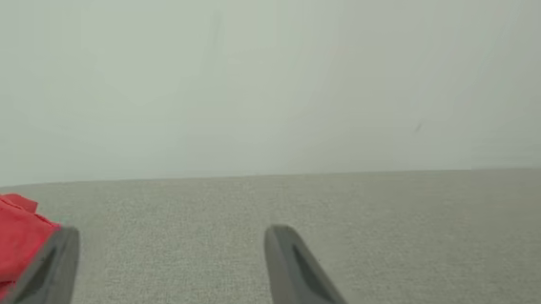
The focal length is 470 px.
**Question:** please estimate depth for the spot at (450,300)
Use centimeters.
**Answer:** approximately 30.2 centimeters

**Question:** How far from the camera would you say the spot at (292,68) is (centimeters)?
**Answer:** approximately 64.0 centimeters

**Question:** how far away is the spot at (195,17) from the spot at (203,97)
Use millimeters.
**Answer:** approximately 99 millimeters

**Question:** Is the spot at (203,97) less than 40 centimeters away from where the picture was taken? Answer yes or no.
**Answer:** no

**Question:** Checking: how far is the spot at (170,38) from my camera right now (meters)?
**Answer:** approximately 0.605 meters

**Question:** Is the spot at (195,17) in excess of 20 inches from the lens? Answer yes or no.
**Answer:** yes

